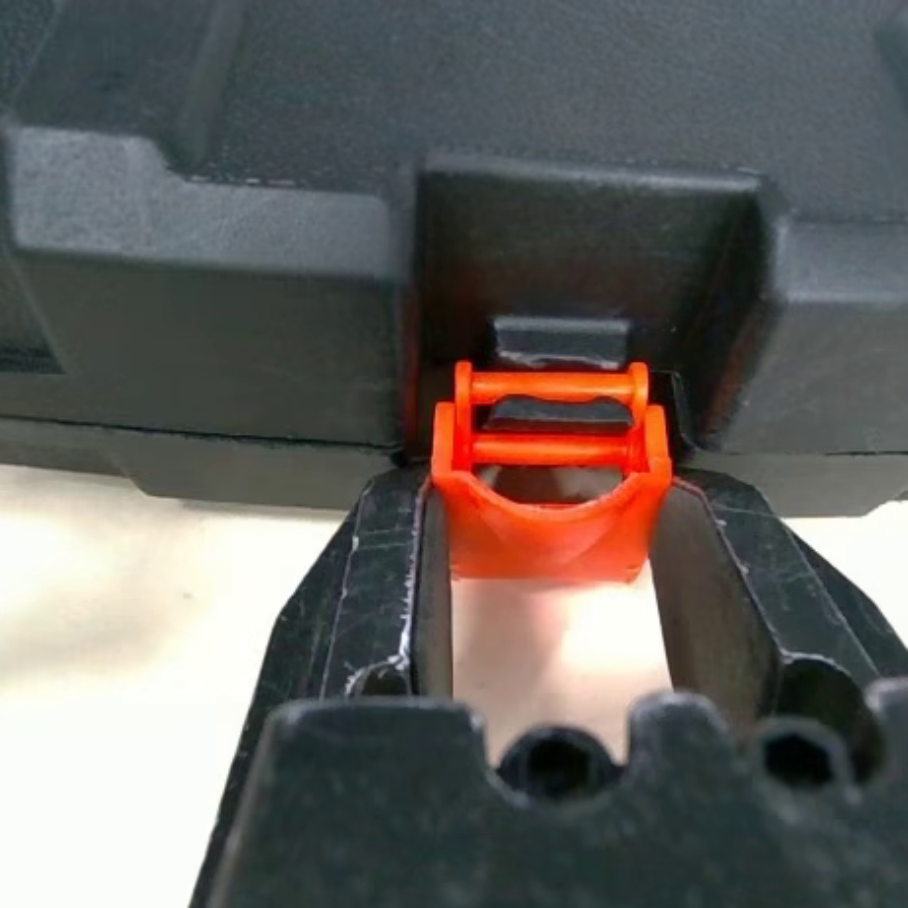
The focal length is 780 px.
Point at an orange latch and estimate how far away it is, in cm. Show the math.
Position in the image: (593, 540)
Edges: (432, 470), (670, 473)
Span in pixels = √((670 - 432)² + (473 - 470)²) = 238 px
True span ≈ 2.8 cm
Distance from the camera = focal length × true span / span in pixels = 780 × 2.8 / 238 = 9.2 cm
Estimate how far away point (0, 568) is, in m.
0.118
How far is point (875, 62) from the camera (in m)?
0.087
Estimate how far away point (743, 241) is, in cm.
7.6
